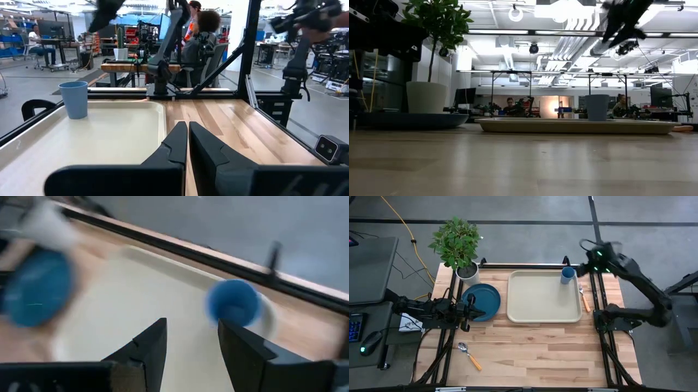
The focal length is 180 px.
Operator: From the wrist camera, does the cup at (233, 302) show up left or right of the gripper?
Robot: right
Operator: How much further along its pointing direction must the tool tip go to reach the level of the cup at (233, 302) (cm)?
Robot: 22.3 cm
